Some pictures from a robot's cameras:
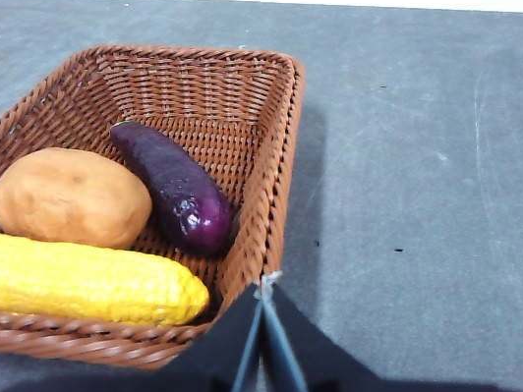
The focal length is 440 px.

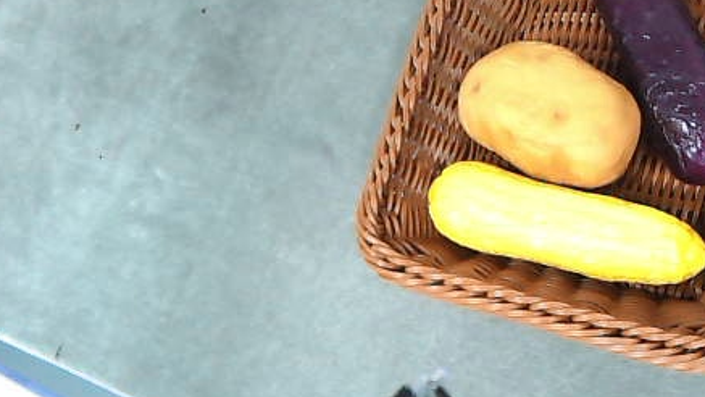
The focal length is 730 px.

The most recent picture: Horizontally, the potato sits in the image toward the right.
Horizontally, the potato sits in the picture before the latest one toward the left.
